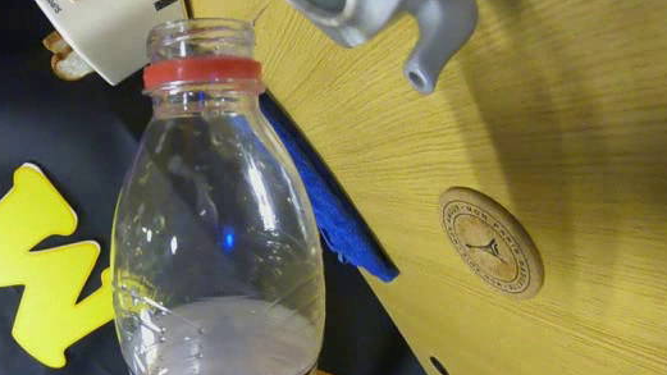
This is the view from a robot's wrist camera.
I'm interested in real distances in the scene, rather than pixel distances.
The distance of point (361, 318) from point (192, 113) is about 68.1 cm.
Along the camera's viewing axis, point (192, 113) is 9.0 cm out.
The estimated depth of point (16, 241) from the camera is 47.8 cm.
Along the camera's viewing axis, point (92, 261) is 52.2 cm out.
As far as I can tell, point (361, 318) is 70.3 cm from the camera.
